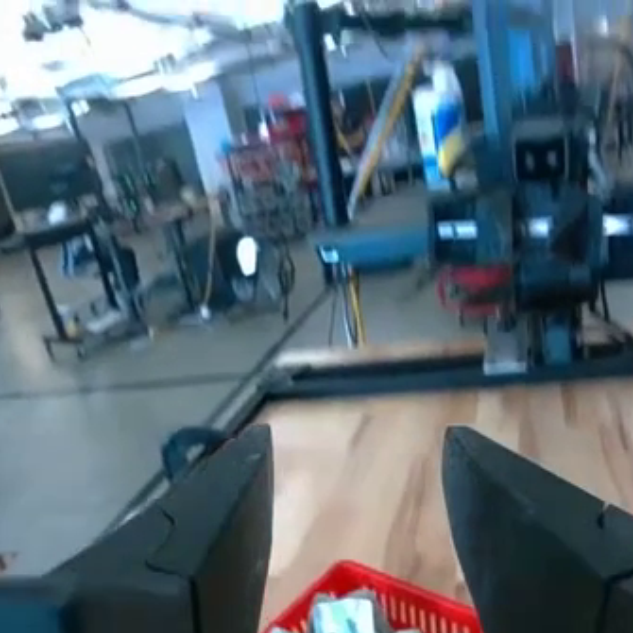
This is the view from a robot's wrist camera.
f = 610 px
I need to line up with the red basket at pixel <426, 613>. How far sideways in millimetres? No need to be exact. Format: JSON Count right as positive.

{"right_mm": 60}

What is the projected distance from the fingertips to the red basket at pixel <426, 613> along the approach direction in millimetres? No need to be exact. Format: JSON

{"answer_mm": 182}

